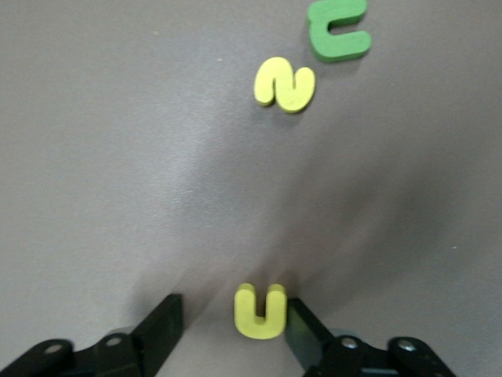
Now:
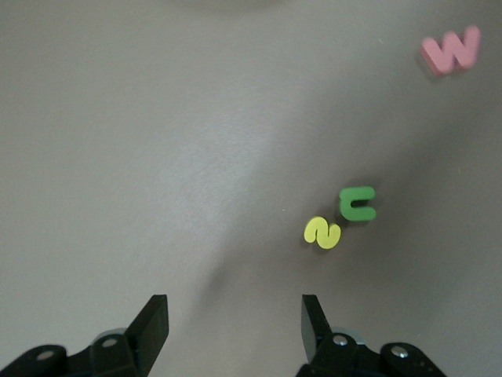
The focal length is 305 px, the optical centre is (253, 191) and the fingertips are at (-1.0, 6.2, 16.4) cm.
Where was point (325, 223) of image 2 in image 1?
[286, 66]
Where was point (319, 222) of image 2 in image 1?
[277, 65]
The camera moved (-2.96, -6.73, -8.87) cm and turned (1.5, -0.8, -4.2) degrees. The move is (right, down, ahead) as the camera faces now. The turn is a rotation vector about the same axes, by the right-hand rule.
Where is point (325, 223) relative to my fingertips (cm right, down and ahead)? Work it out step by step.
Match in image 1: (286, 66)
Lens distortion: small
With the camera's turn undone = (286, 66) rotated by (-1.5, 0.8, 4.2) degrees = (299, 78)
Disparity in y = 78 - 223 = -145 px
Pixels from centre = 78 - 191 = -113 px
Depth = (focal length * move down - pixels from centre * move ahead) / disparity = (305 * (-6.73) - (-113) * (-8.87)) / (-145) = (-2052.65 - 1002.31) / (-145) = -3054.96 / (-145) = 21.1 cm
Right of the camera = (x - centre x) * depth / focal length = (325 - 253) * 21.1 / 305 = 5.0 cm
Down from the camera = (y - centre y) * depth / focal length = (223 - 191) * 21.1 / 305 = 2.2 cm
From the fingertips = (right, down, depth) - fingertips = (5.0, 2.2, 21.1) - (-1.0, 6.2, 16.4) = (6.0, -4.0, 4.7) cm
Between the fingers? no
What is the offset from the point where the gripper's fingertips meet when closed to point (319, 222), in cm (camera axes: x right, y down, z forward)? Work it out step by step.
Match in image 1: (277, 65)
Lens distortion: small
With the camera's turn undone = (277, 65) rotated by (-1.5, 0.8, 4.2) degrees = (290, 76)
Disparity in y = 76 - 222 = -146 px
Pixels from centre = 76 - 191 = -115 px
Depth = (focal length * move down - pixels from centre * move ahead) / disparity = (305 * (-6.73) - (-115) * (-8.87)) / (-146) = (-2052.65 - 1020.05) / (-146) = -3072.7 / (-146) = 21.0 cm
Right of the camera = (x - centre x) * depth / focal length = (319 - 253) * 21.0 / 305 = 4.5 cm
Down from the camera = (y - centre y) * depth / focal length = (222 - 191) * 21.0 / 305 = 2.1 cm
From the fingertips = (right, down, depth) - fingertips = (4.5, 2.1, 21.0) - (-1.0, 6.2, 16.4) = (5.5, -4.1, 4.6) cm
Between the fingers? no
